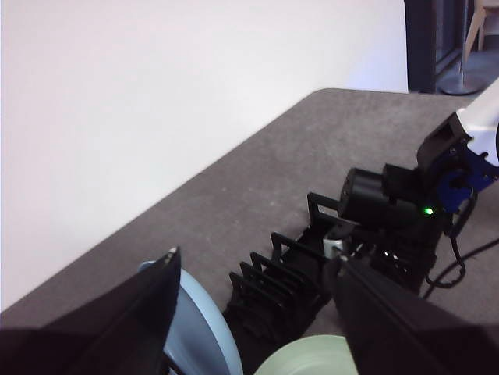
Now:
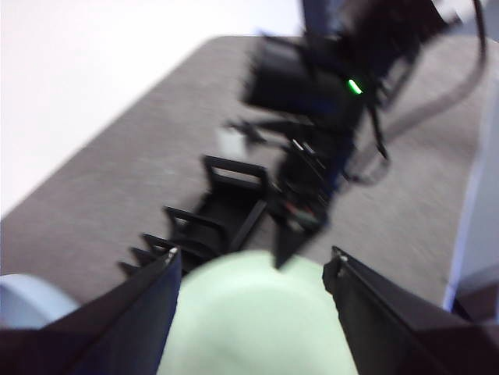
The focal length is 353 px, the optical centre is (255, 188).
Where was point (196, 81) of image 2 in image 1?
[303, 126]
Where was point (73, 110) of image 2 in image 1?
[199, 141]
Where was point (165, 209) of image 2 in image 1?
[270, 235]
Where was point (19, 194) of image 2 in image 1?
[146, 204]
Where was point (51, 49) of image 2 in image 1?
[193, 90]
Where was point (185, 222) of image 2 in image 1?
[287, 249]
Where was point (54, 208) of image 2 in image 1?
[173, 219]
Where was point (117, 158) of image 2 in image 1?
[228, 185]
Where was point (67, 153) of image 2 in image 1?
[187, 175]
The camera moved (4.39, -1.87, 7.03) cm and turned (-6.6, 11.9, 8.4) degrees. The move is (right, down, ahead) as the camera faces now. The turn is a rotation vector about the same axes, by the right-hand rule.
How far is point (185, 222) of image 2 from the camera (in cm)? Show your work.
Match in image 1: (287, 249)
Lens distortion: small
Corrected for the turn = (287, 249) rotated by (6.6, -11.9, -8.4) degrees = (219, 208)
Disparity in x = 219 - 185 = 34 px
Pixels from centre = 219 - 255 = -36 px
Depth = (focal length * move right - pixels from centre * move ahead) / disparity = (353 * 4.39 - (-36) * 7.03) / 34 = (1549.67 - (-253.08)) / 34 = 1802.75 / 34 = 53.0 cm
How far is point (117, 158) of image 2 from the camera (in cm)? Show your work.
Match in image 1: (228, 185)
Lens distortion: small
Corrected for the turn = (228, 185) rotated by (6.6, -11.9, -8.4) degrees = (148, 153)
Disparity in x = 148 - 117 = 31 px
Pixels from centre = 148 - 255 = -107 px
Depth = (focal length * move right - pixels from centre * move ahead) / disparity = (353 * 4.39 - (-107) * 7.03) / 31 = (1549.67 - (-752.21)) / 31 = 2301.88 / 31 = 74.3 cm
